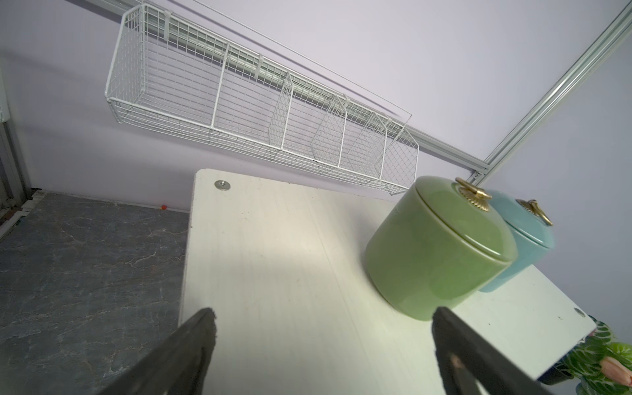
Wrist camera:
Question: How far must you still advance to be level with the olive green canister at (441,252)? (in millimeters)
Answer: Roughly 45 millimeters ahead of the tips.

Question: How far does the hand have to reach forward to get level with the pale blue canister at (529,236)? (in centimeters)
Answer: 9.3 centimeters or so.

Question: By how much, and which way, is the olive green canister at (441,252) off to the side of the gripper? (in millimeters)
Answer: Approximately 76 millimeters right.

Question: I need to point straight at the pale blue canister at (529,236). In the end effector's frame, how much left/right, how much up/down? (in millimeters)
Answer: It's 182 millimeters right and 28 millimeters down in the gripper's frame.

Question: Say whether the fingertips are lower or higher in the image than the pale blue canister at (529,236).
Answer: In the image, the fingertips appear lower than the pale blue canister at (529,236).

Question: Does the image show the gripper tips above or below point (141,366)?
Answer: In the image, the gripper tips are above point (141,366).

